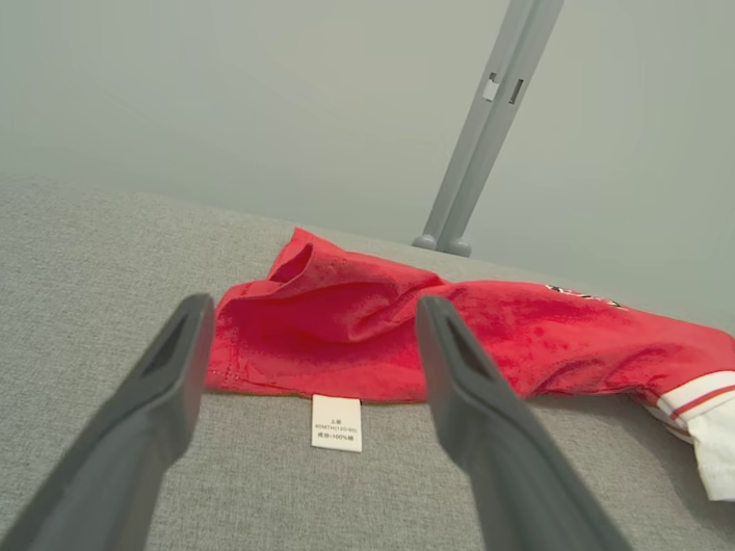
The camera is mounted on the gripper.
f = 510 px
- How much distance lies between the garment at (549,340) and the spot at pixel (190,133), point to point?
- 538 millimeters
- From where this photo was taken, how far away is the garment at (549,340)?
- 322 millimeters
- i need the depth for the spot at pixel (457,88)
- 701 millimeters
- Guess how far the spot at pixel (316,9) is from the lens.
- 608 millimeters
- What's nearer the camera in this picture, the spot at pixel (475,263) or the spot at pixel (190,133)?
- The spot at pixel (475,263)
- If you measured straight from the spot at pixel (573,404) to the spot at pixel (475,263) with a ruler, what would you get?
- 188 millimeters
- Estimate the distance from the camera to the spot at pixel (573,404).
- 326 millimeters
